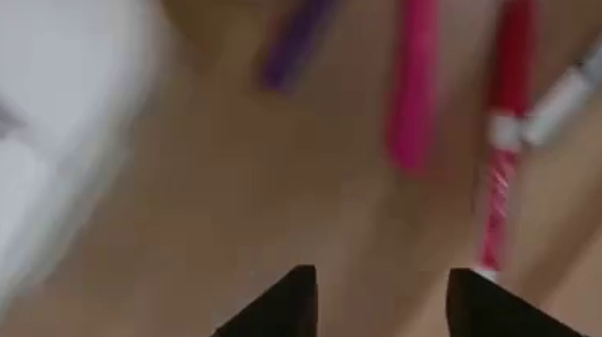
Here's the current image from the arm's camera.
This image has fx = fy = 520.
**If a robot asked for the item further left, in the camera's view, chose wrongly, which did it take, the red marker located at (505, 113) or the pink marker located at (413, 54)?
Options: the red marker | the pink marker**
the red marker

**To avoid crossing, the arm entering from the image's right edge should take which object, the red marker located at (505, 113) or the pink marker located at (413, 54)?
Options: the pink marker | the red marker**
the red marker

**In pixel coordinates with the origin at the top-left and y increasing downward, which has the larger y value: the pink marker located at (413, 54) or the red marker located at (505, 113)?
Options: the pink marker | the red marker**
the red marker

